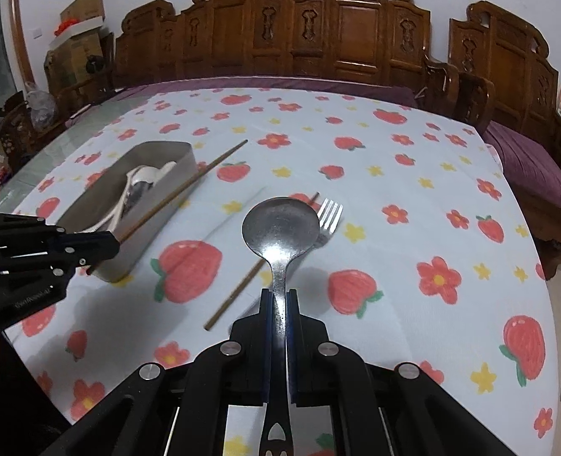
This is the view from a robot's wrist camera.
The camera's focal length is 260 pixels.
Question: Let me know the depth of the spot at x=149, y=32.
A) 123.3 centimetres
B) 85.8 centimetres
Answer: A

Question: Between the spot at x=317, y=88 and the spot at x=149, y=32, how far is it?
A) 12.6 centimetres
B) 27.6 centimetres
C) 132.4 centimetres
D) 60.4 centimetres
Answer: C

Question: Can you measure the spot at x=185, y=420 to the spot at x=199, y=87?
A) 79.9 centimetres
B) 235.2 centimetres
C) 137.1 centimetres
Answer: C

Question: What distance separates the spot at x=171, y=226 from the camera?
A) 20.5 centimetres
B) 14.1 centimetres
C) 29.9 centimetres
D) 9.6 centimetres
Answer: C

Question: camera to the spot at x=311, y=127 distance pls
A) 88.5 centimetres
B) 168.4 centimetres
C) 320.4 centimetres
D) 46.5 centimetres
Answer: D

Question: Ranking the spot at x=448, y=344 and the spot at x=185, y=420 by distance from the camera, which comes out farther?
A) the spot at x=448, y=344
B) the spot at x=185, y=420
Answer: A

Question: From the camera, how far is the spot at x=317, y=88?
A) 393.2 centimetres
B) 98.4 centimetres
C) 156.2 centimetres
D) 247.8 centimetres
Answer: B

